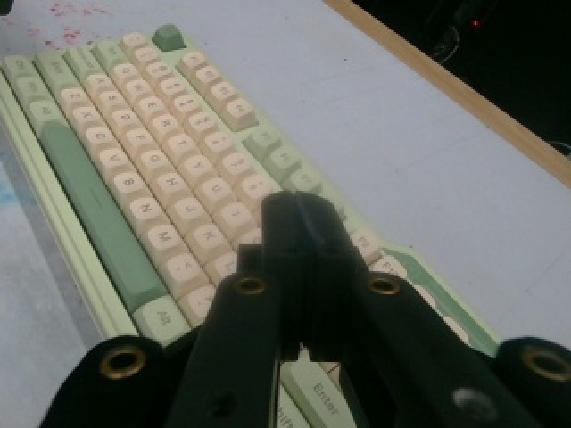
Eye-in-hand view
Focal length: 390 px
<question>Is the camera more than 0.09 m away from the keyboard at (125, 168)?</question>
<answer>yes</answer>
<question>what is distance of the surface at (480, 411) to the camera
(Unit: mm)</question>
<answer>49 mm</answer>
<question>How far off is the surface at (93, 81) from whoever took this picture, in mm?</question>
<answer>232 mm</answer>
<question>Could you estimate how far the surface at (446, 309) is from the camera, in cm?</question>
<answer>19.2 cm</answer>
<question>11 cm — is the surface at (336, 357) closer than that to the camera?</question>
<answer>yes</answer>
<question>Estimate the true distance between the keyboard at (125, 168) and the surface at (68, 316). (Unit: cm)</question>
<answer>7.8 cm</answer>
